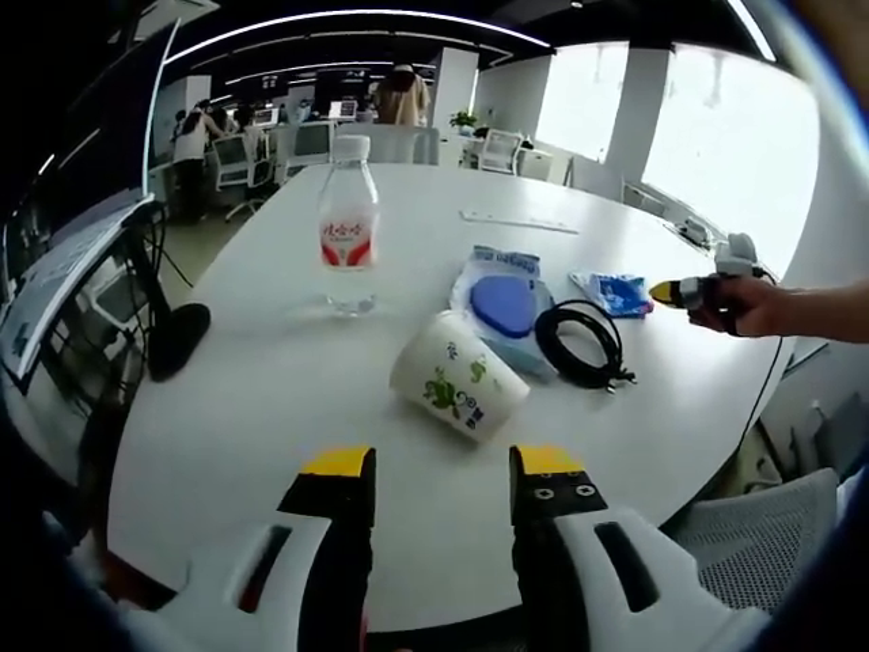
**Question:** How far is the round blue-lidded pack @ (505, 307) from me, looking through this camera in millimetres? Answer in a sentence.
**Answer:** The round blue-lidded pack @ (505, 307) is at a depth of 306 millimeters.

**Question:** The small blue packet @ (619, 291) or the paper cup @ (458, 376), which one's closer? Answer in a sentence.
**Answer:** Measured from the camera, the closer of the paper cup @ (458, 376) and the small blue packet @ (619, 291) is the paper cup.

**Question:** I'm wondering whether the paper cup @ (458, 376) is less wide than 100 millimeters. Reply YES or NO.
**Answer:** YES

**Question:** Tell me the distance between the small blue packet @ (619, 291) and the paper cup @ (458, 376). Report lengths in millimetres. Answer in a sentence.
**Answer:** The distance separating the small blue packet @ (619, 291) and the paper cup @ (458, 376) is roughly 348 millimeters.

